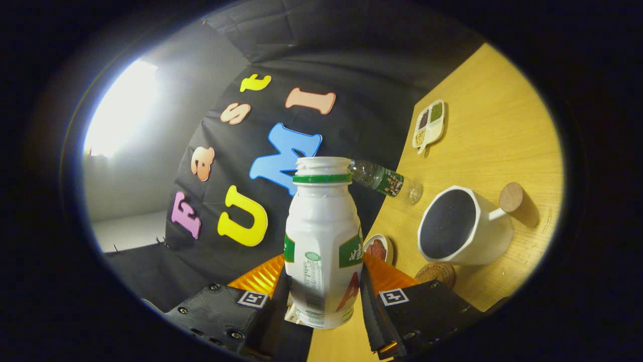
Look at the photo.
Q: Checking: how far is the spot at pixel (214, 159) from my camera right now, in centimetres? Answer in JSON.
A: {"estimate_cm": 83.9}
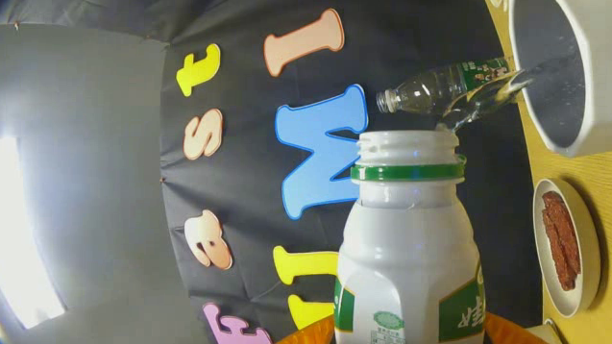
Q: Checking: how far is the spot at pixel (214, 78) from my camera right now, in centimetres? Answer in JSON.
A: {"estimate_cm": 109.0}
